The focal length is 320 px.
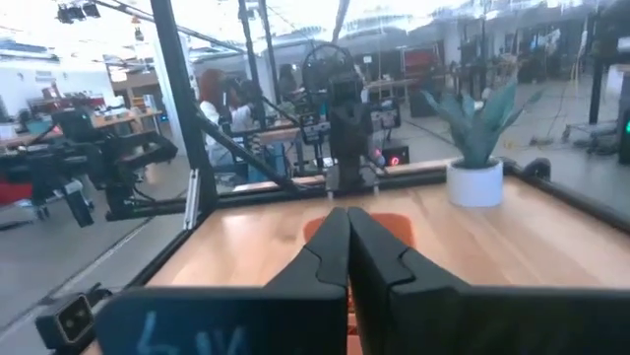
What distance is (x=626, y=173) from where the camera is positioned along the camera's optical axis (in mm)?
2713

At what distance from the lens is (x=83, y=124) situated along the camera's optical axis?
698 millimetres

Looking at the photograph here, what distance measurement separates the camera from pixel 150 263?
0.559 meters

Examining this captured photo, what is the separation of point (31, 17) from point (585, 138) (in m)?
6.443

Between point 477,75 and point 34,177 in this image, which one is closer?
point 34,177

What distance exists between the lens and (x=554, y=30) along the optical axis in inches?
148.18

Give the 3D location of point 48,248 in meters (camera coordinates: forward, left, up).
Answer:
(3.003, 2.505, -0.674)

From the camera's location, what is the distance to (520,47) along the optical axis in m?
3.866

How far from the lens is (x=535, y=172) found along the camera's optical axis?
683 mm

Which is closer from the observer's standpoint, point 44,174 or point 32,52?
point 44,174

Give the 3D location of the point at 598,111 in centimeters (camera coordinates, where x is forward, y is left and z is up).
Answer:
(352.0, -318.8, 72.2)

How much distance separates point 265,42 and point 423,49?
78.08 inches

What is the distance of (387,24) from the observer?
3.807 meters

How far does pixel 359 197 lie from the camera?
2.452ft

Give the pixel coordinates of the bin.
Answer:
(398, 227)

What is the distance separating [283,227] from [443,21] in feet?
13.393

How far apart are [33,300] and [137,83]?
3062 mm
